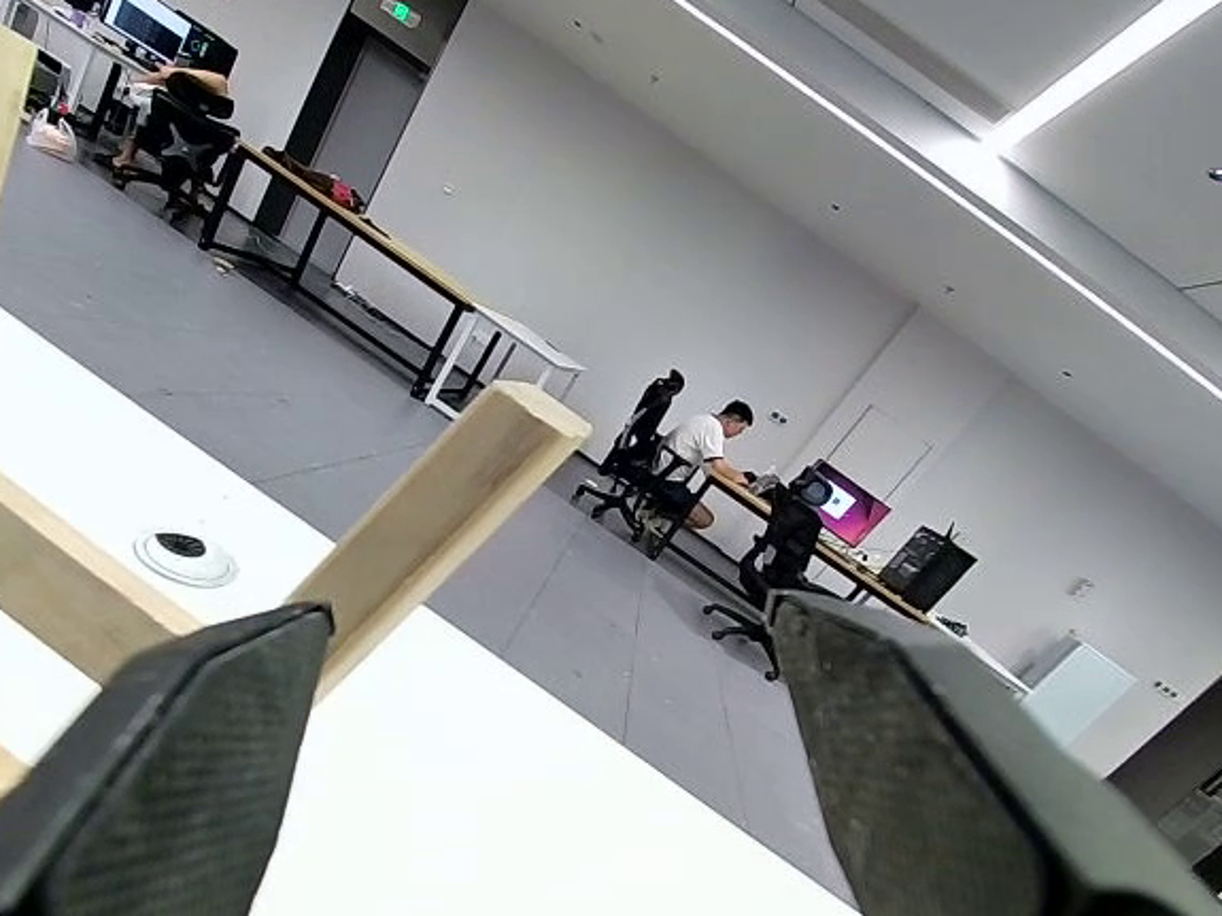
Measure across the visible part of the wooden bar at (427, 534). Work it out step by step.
Actual span ≈ 2.3 cm
Endpoints: (387, 494), (457, 563)
Span in pixels = sqrt((457 - 387)^2 + (563 - 494)^2) = 98 px
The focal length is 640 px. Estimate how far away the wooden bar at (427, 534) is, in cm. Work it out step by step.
Distance from the camera = focal length * actual span / span in pixels = 640 * 2.3 / 98 = 15.0 cm
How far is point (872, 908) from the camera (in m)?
0.073
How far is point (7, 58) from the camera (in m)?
0.172
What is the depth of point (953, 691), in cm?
6.3
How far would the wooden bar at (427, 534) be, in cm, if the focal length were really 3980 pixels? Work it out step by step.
Distance from the camera = focal length * actual span / span in pixels = 3980 * 2.3 / 98 = 93.4 cm
